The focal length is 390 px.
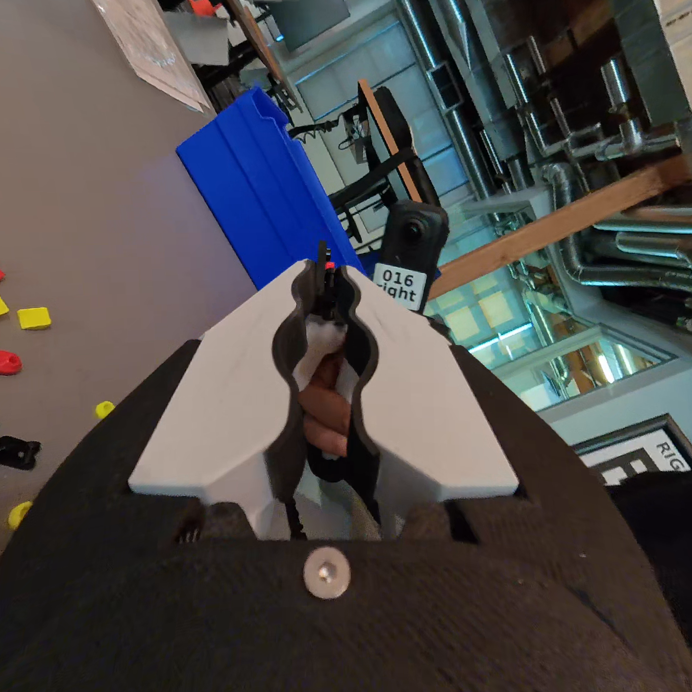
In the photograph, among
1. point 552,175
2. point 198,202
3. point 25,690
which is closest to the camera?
point 25,690

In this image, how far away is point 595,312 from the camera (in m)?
4.076

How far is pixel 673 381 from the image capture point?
110.37 inches

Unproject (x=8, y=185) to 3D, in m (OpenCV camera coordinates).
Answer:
(-0.155, -0.075, 0.169)

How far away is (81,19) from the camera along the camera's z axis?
0.971 feet

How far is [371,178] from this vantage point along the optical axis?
5.219 feet

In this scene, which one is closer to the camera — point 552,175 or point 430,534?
point 430,534

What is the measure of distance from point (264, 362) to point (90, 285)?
0.518 feet

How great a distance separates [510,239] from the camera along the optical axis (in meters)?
2.786

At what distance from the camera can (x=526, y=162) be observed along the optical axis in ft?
15.847

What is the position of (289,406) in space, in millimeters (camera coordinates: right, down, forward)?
(-11, 11, 79)

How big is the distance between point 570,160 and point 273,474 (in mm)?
4539

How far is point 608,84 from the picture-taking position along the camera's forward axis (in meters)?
2.395

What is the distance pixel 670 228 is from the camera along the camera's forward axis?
2.405 meters

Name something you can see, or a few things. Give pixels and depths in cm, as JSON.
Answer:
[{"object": "grey table", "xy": [66, 138], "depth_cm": 22.0}]

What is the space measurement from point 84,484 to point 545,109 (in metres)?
5.115

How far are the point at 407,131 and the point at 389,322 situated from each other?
69.43 inches
